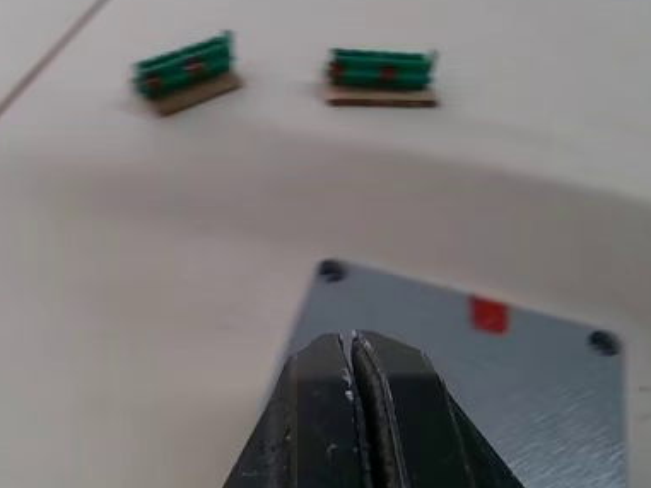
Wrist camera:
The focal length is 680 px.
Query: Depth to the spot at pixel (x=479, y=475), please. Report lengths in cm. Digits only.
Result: 6.5
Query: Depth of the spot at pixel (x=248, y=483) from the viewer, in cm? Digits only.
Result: 6.5
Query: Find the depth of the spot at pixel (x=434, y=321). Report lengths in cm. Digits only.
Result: 15.6
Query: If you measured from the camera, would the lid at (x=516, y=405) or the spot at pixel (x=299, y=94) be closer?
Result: lid at (x=516, y=405)
